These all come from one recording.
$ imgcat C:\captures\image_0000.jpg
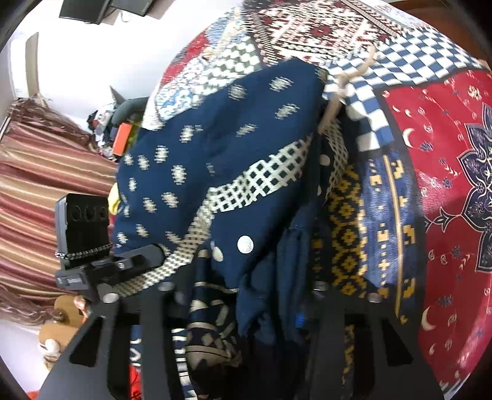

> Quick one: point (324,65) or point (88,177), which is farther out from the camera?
Point (88,177).
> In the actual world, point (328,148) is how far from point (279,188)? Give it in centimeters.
~4.3 cm.
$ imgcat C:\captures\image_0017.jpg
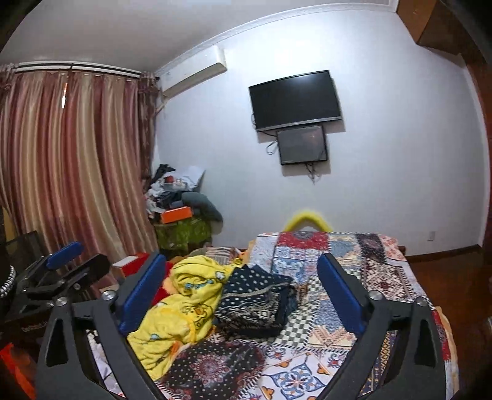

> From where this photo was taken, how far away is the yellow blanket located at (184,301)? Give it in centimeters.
~59.4 cm.
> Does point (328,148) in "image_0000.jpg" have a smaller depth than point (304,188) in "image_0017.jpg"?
Yep.
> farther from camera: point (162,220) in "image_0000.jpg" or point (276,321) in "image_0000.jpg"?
Point (162,220) in "image_0000.jpg".
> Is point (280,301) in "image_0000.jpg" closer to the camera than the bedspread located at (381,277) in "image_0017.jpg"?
Yep.
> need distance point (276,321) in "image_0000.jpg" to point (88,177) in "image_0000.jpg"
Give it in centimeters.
~206.3 cm.
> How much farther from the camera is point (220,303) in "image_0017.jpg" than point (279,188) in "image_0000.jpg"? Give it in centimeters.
37.8 cm.
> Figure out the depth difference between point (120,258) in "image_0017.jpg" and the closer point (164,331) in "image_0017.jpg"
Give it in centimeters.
~106.2 cm.
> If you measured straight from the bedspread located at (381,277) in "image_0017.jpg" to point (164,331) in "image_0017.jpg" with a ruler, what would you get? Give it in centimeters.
~76.4 cm.
